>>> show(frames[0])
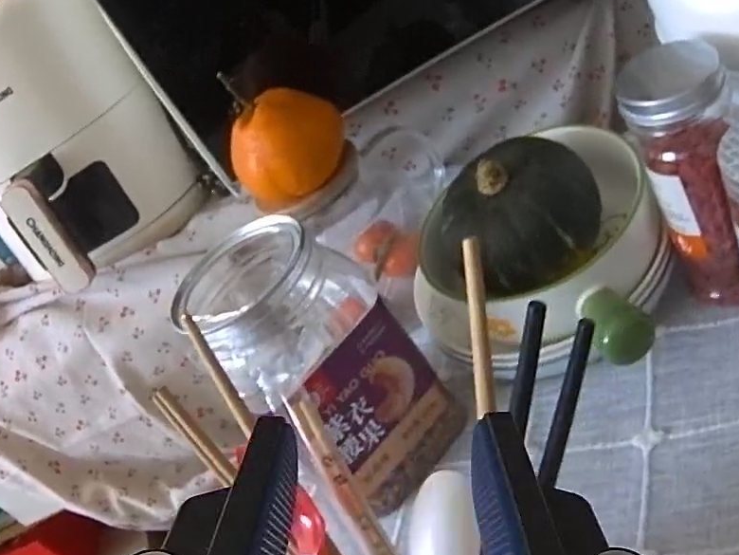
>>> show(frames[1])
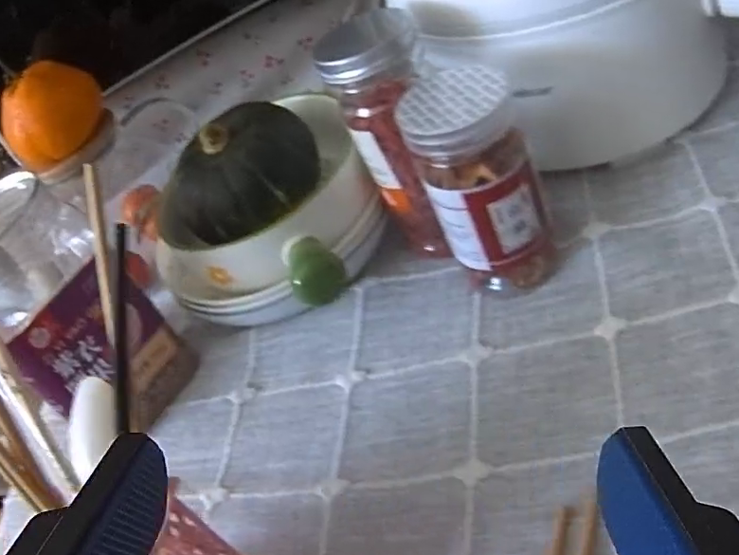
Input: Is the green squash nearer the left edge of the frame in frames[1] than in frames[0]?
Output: Yes
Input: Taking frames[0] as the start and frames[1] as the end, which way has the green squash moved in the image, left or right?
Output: Left
